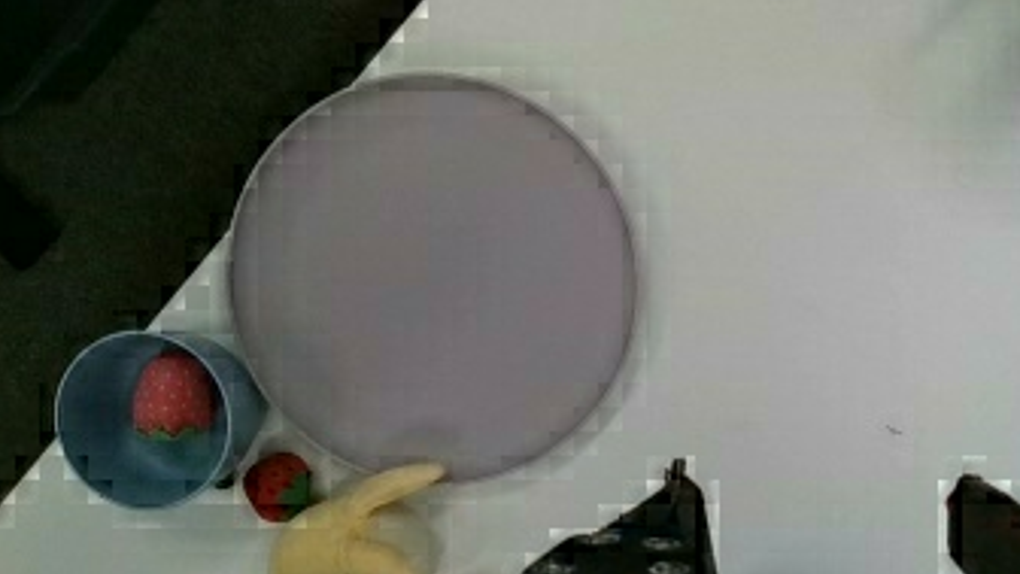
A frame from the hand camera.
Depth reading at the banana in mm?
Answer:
512
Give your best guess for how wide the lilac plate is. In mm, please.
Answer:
230
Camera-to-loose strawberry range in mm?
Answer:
530
